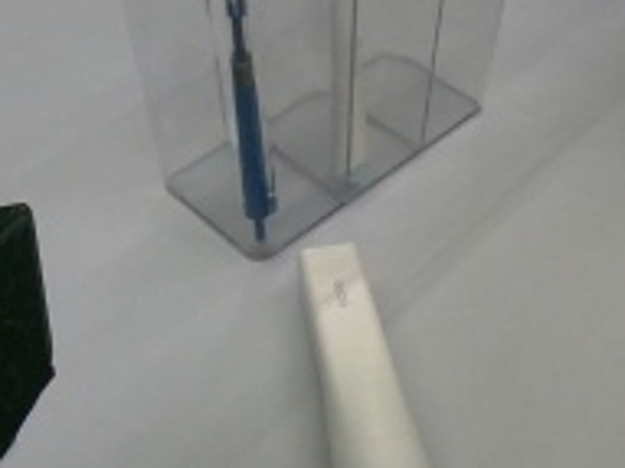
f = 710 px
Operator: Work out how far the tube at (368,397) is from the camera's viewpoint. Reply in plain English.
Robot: The range from the camera to the tube at (368,397) is 184 millimetres.
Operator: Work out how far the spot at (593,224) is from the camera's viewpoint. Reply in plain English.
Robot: The range from the camera to the spot at (593,224) is 257 millimetres.
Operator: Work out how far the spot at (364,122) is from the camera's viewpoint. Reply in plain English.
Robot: The range from the camera to the spot at (364,122) is 242 millimetres.
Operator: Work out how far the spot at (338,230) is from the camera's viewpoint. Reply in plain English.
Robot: The range from the camera to the spot at (338,230) is 258 millimetres.
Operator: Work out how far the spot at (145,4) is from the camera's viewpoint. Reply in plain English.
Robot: The range from the camera to the spot at (145,4) is 207 millimetres.
